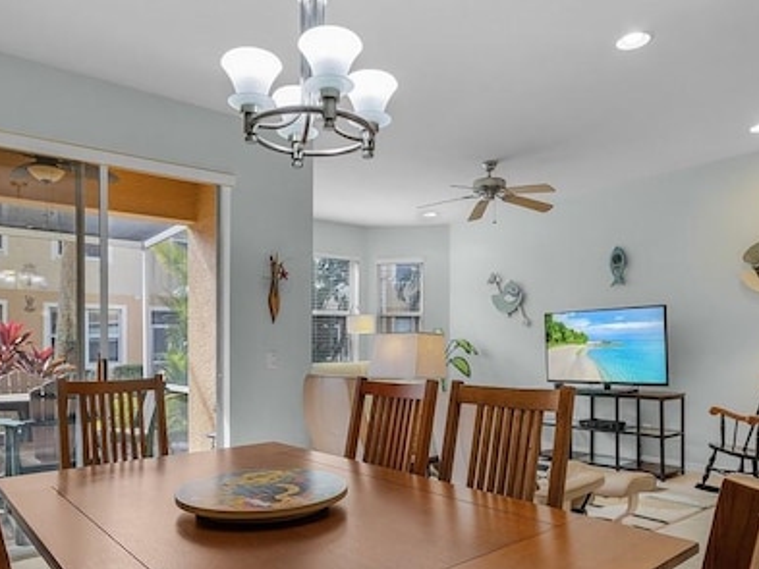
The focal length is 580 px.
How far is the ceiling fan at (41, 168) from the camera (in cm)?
325.7
